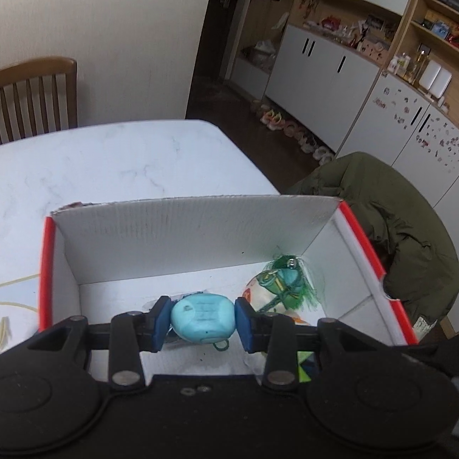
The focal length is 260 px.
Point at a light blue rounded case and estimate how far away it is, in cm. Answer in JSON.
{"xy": [202, 318], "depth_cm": 13.9}
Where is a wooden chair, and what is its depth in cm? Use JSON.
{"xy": [33, 71], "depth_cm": 63.1}
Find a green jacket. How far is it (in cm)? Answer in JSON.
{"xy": [398, 230], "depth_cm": 52.5}
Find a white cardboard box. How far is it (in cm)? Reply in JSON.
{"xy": [154, 230], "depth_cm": 22.0}
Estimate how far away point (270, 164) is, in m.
1.79
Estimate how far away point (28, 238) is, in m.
0.27
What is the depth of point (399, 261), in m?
0.51
